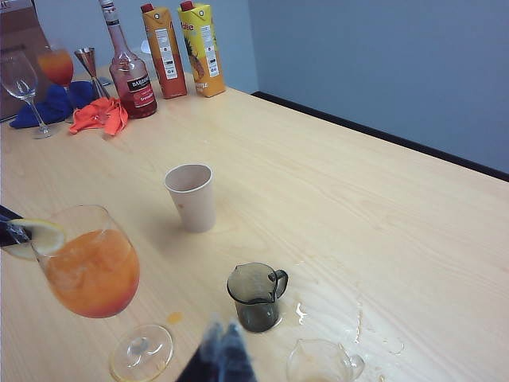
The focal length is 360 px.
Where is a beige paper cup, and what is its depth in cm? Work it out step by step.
Position in the image: (192, 198)
Edges: (188, 164), (191, 231)
Apparent size = sqrt((191 - 188)^2 + (231 - 164)^2) = 67 px
True size ≈ 10.8 cm
Depth = focal length * true size / apparent size = 360 * 10.8 / 67 = 58.0 cm
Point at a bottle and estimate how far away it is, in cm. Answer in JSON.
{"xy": [131, 76], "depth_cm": 91.9}
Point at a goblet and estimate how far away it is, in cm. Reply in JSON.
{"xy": [90, 274], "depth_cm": 31.0}
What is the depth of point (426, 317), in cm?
42.5
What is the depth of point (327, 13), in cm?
201.0
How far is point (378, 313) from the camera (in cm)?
43.6
